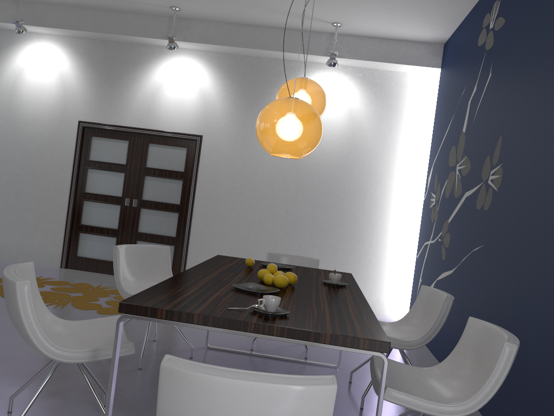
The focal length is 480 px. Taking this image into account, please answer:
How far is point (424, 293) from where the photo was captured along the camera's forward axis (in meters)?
3.59

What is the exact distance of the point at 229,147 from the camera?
6487 millimetres

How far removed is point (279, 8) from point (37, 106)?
12.1ft

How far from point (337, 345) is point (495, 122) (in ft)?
8.82

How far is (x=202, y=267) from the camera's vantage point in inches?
126

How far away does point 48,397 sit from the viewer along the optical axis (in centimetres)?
276

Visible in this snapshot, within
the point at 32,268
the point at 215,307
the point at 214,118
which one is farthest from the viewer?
the point at 214,118

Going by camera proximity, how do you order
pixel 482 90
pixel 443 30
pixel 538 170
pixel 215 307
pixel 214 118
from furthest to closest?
pixel 214 118
pixel 443 30
pixel 482 90
pixel 538 170
pixel 215 307

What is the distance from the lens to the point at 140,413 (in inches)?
107

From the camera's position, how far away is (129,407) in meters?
2.77

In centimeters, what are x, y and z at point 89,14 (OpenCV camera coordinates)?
(-247, -255, 633)

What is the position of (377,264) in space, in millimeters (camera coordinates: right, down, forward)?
(1331, 746, 6331)

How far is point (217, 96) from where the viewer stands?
6.50 m

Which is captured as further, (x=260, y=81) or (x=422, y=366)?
(x=260, y=81)

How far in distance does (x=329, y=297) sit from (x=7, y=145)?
588cm

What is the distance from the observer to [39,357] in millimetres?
3332

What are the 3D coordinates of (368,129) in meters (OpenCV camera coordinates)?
(1.21, -1.04, 6.34)

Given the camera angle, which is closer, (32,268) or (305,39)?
(32,268)

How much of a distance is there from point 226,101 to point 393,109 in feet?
7.29

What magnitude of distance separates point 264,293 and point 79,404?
1.25 metres

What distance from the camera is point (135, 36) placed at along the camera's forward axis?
6.28 metres

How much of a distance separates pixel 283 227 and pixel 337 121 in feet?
5.22

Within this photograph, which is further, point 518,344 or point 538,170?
point 538,170
